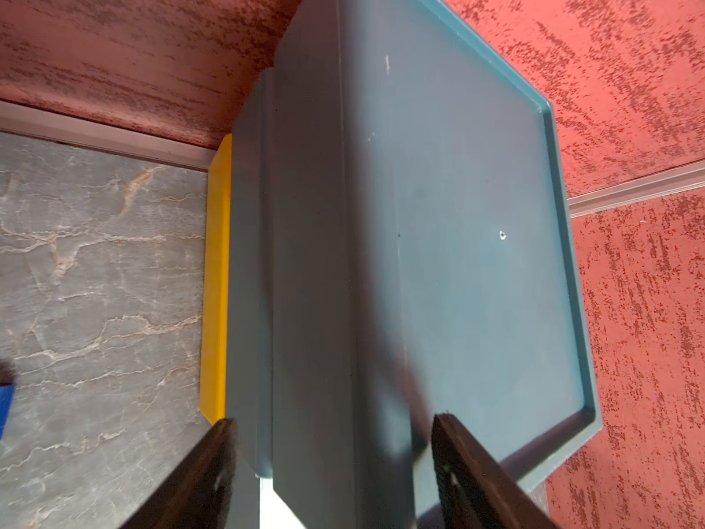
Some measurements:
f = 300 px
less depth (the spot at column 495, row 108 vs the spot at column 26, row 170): spot at column 495, row 108
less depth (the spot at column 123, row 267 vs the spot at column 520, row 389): spot at column 520, row 389
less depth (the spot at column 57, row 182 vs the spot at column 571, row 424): spot at column 571, row 424
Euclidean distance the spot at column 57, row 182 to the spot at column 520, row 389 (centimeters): 32.8
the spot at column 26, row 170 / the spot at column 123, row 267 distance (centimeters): 8.8
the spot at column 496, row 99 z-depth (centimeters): 16.8
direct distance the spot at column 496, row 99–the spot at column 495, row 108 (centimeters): 0.6
